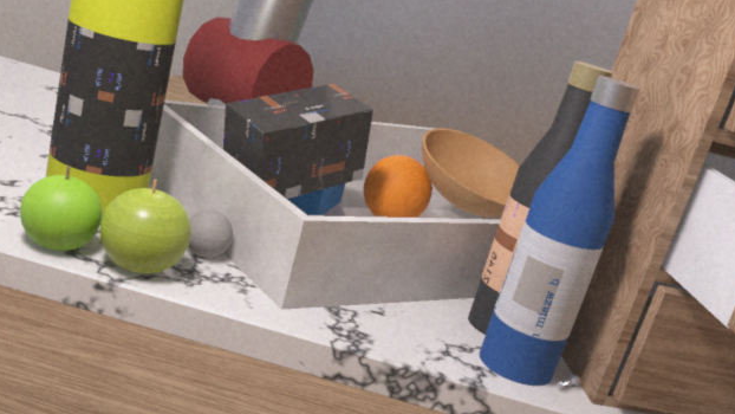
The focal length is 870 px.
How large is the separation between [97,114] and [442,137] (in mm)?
387

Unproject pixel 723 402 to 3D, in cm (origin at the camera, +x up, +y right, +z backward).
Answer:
(-14.8, 26.9, -65.3)

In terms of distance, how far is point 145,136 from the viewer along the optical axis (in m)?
0.73

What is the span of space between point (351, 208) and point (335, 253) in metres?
0.27

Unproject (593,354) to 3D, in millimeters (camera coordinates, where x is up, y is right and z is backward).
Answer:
(-114, 175, -669)

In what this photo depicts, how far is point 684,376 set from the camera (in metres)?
0.64

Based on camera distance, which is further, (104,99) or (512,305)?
(104,99)

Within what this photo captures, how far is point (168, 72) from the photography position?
28.94 inches

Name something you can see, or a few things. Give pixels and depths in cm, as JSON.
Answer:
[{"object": "bottle", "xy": [559, 245], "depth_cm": 62.1}, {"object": "box", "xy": [300, 138], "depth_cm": 76.2}, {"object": "bowl", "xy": [469, 170], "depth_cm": 96.2}, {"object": "ball", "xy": [209, 233], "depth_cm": 69.8}]

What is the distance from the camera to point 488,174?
3.158ft

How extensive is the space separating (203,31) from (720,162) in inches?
22.99

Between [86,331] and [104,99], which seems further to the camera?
[86,331]

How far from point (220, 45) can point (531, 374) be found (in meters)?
0.53

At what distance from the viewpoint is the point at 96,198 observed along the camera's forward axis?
0.66 m

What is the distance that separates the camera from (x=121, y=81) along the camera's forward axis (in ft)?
2.29

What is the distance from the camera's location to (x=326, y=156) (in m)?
0.79

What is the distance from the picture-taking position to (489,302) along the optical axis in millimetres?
717
